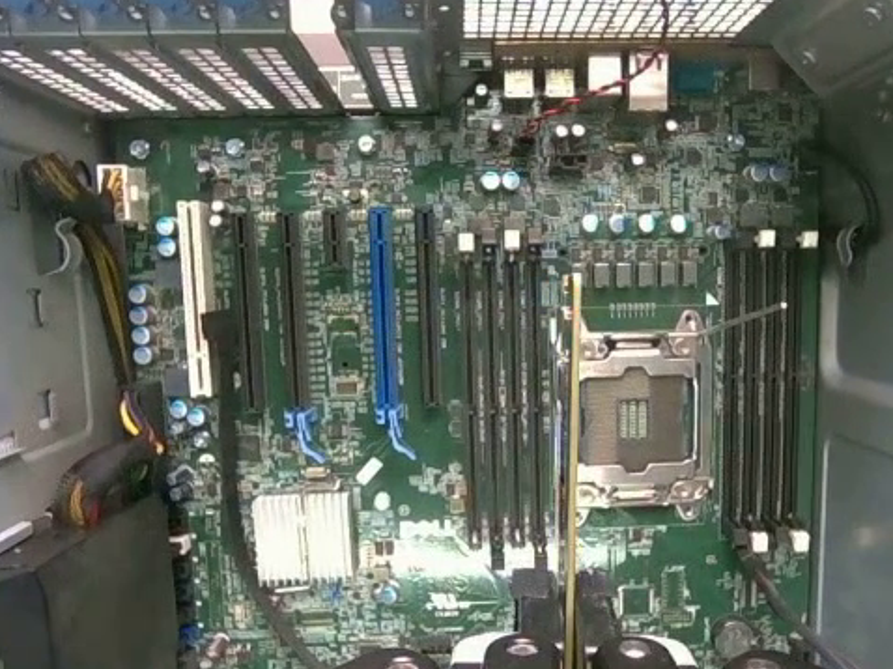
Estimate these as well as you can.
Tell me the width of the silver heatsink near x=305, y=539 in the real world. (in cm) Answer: 4.5 cm
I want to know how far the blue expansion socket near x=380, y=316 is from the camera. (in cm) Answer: 33.7 cm
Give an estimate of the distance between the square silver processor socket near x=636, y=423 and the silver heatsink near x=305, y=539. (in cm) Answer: 16.8 cm
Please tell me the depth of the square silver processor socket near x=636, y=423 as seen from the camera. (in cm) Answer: 35.8 cm
